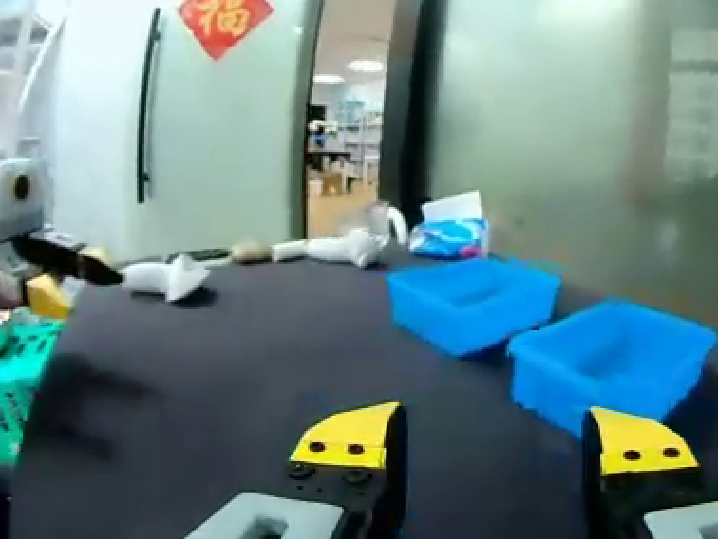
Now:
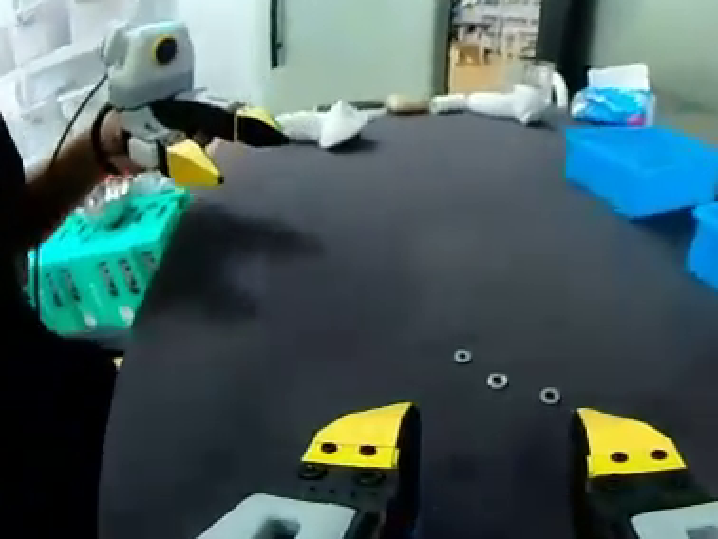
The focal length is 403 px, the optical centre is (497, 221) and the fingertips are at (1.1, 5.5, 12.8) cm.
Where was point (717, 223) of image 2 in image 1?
[534, 355]
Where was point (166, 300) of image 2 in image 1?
[45, 437]
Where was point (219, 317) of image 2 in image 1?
[91, 461]
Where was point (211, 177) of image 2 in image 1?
[66, 311]
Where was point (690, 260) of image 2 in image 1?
[514, 394]
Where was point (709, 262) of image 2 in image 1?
[533, 394]
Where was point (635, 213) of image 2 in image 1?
[463, 350]
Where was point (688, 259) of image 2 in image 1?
[513, 392]
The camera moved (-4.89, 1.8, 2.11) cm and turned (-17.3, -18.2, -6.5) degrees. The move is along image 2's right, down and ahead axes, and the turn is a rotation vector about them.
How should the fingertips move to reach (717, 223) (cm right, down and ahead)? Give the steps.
In image 1: (534, 355)
Lens distortion: too large to triangulate
Depth by eye ≈ 26.5 cm
Right of the camera ≈ 16.1 cm
Down from the camera ≈ 0.1 cm
Offset = (right, down, depth) - fingertips = (16.1, 0.1, 26.5) - (1.1, 5.5, 12.8) = (15.0, -5.4, 13.7) cm
Would closing now pinch that exact spot? no
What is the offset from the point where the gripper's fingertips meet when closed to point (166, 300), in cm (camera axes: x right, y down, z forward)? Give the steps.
In image 1: (45, 437)
Lens distortion: too large to triangulate
Depth by eye ≈ 20.2 cm
Right of the camera ≈ -22.7 cm
Down from the camera ≈ 5.5 cm
Offset = (right, down, depth) - fingertips = (-22.7, 5.5, 20.2) - (1.1, 5.5, 12.8) = (-23.8, 0.0, 7.4) cm
Would closing now pinch that exact spot? no
